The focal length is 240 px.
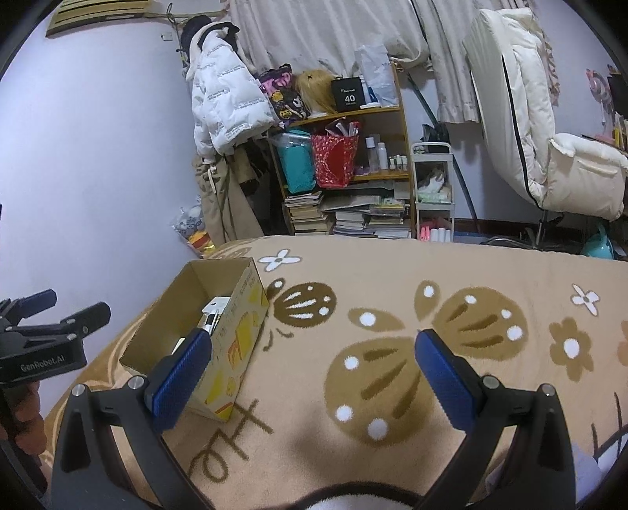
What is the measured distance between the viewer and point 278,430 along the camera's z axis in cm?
24.9

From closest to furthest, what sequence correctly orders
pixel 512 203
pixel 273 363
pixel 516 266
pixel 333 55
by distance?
pixel 273 363 < pixel 516 266 < pixel 333 55 < pixel 512 203

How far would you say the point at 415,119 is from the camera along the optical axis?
1070 mm

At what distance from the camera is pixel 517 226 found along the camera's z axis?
42.99 inches

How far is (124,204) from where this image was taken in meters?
1.00

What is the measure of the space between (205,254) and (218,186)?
426 millimetres

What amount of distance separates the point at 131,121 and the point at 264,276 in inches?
51.86

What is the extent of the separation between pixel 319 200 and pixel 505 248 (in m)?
0.97

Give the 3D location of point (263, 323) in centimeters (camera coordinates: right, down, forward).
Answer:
(-8.7, 11.2, 41.9)

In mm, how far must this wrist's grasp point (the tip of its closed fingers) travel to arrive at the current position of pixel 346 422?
201

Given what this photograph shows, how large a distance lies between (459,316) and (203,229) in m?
1.35

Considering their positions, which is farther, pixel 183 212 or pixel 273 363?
pixel 183 212

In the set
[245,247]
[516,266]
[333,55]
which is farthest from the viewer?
[333,55]

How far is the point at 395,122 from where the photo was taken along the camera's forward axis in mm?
1082

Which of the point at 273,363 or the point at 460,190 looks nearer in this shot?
the point at 273,363

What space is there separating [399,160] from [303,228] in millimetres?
645

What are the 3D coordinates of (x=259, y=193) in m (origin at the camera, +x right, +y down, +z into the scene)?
(-0.318, -0.405, 1.391)

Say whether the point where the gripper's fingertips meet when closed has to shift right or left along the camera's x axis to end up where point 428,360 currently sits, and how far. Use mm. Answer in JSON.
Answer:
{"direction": "right", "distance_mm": 49}

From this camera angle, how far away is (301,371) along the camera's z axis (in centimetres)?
32.2

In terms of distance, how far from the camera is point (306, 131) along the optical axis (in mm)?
1081

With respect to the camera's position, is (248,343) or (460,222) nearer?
(248,343)

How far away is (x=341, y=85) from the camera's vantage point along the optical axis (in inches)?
35.29

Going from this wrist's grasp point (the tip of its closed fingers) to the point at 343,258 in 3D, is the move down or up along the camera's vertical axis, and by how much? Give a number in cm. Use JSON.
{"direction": "up", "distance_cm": 4.1}

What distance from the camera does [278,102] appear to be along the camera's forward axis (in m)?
0.99

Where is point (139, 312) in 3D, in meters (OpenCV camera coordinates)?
(-1.002, 0.297, 1.122)

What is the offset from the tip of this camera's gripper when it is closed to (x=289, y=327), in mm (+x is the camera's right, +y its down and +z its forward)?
(-39, 76, 269)

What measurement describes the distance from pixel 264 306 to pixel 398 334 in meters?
0.24
